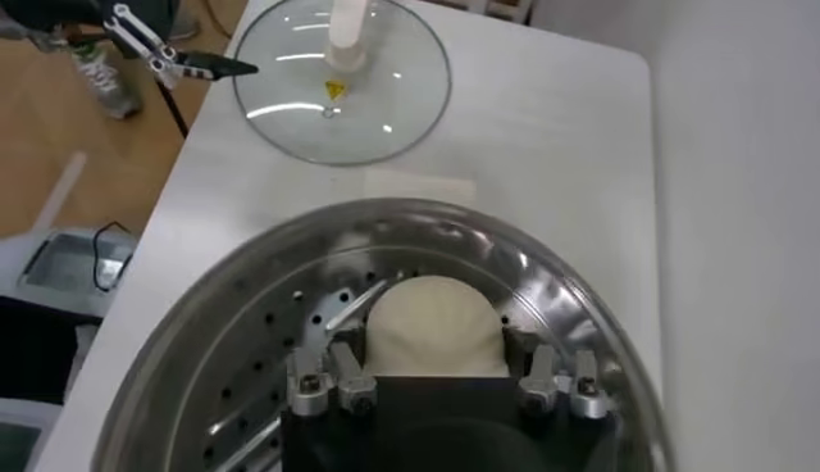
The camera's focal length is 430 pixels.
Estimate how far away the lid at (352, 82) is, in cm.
55.4
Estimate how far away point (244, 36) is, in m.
0.55
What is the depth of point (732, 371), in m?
0.39
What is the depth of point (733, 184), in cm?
41.9
